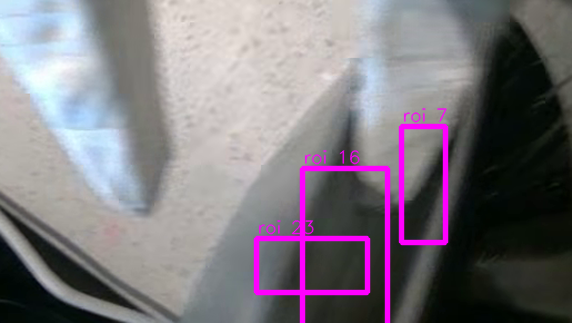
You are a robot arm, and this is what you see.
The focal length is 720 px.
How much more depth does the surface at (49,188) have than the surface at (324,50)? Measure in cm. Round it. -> 10 cm
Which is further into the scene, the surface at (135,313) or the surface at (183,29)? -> the surface at (135,313)
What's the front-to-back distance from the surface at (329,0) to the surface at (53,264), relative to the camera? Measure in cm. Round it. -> 12 cm
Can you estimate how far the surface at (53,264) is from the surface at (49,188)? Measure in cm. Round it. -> 4 cm
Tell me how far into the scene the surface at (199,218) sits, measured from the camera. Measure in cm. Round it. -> 36 cm
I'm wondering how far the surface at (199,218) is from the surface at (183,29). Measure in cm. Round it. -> 10 cm
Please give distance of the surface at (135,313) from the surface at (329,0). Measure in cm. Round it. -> 21 cm
